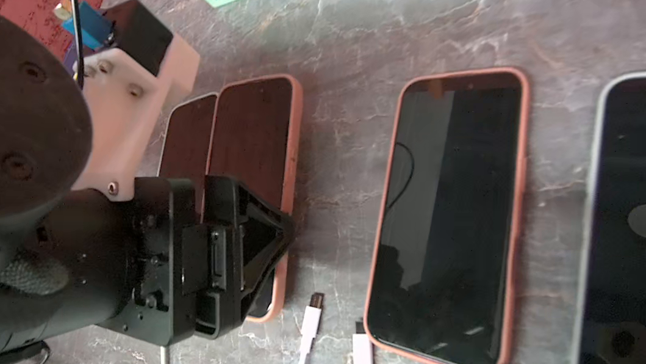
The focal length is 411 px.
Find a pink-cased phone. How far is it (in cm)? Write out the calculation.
Position in the image: (447, 218)
Opposite edges: (381, 213), (517, 225)
Apparent span = sqrt((517 - 381)^2 + (225 - 213)^2) = 137 px
True span ≈ 7.4 cm
Depth = focal length * true span / apparent span = 411 * 7.4 / 137 = 22.2 cm
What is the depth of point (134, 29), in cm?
20.8
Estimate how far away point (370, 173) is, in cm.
27.0
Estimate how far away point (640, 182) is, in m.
0.182
